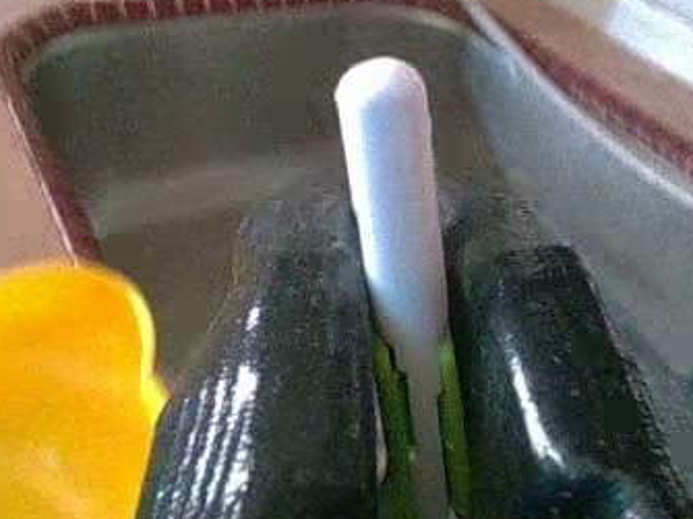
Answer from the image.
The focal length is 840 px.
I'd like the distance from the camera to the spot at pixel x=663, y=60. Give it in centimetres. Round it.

~55 centimetres

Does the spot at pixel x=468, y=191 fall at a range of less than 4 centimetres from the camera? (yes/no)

no

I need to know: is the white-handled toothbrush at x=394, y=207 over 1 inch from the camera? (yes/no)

yes

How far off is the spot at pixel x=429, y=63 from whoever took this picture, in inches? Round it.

~24 inches

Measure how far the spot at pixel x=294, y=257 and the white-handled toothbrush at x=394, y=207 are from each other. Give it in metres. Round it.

~0.01 metres

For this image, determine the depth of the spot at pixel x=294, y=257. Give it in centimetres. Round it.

~7 centimetres

